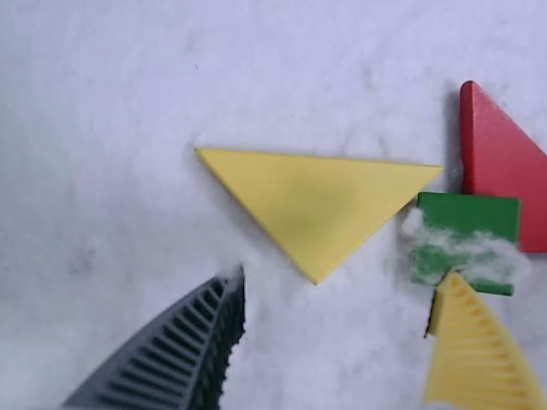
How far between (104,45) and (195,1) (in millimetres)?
35

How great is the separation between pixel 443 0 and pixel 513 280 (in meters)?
0.103

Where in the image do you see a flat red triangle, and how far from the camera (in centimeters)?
[509,183], 15.8 centimeters

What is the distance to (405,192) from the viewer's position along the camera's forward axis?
15.2 centimetres

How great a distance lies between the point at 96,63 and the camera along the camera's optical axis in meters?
0.148

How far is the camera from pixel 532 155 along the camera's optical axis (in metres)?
0.159

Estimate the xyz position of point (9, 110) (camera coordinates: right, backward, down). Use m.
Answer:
(-0.089, -0.145, -0.032)

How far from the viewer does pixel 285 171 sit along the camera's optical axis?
147mm

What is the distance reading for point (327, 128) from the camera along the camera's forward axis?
0.516ft

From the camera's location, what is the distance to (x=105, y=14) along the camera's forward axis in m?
0.148

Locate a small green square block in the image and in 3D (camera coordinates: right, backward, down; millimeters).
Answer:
[466, 236], at (65, -151, 11)

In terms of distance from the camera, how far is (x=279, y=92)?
15.5 centimetres

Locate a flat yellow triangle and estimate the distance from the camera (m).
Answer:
(318, 203), 0.148 m

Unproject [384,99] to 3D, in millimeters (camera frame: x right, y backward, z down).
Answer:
(40, -160, -38)

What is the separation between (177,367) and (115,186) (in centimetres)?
8.2

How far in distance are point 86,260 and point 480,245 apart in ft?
0.439

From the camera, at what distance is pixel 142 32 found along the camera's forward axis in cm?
15.0
